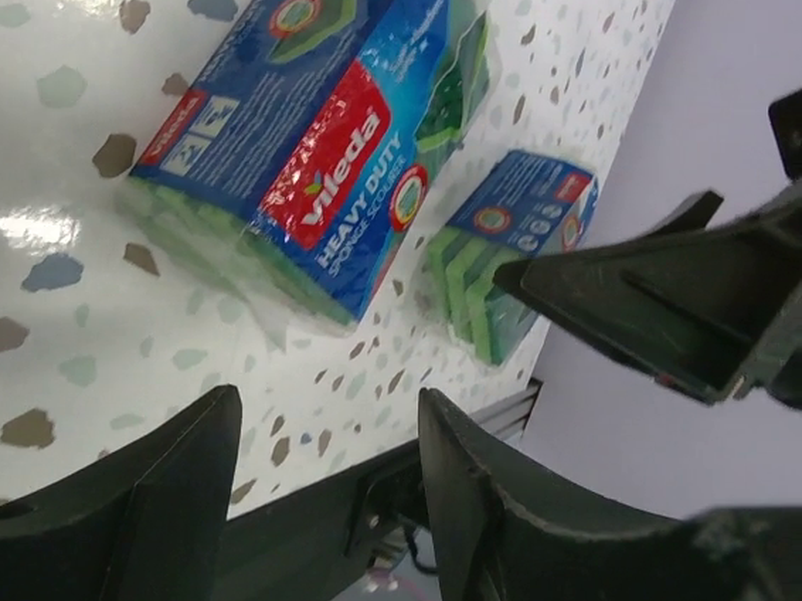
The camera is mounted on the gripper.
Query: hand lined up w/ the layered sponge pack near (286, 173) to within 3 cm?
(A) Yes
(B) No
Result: (B) No
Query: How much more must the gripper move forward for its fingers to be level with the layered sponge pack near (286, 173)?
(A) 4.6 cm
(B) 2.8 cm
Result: (A) 4.6 cm
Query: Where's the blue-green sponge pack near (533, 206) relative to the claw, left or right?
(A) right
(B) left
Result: (A) right
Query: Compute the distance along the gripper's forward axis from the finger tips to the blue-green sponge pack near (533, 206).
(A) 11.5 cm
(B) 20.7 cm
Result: (B) 20.7 cm
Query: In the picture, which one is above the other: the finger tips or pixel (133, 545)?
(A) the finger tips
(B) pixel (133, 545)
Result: (A) the finger tips
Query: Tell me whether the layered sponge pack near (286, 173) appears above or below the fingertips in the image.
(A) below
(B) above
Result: (B) above
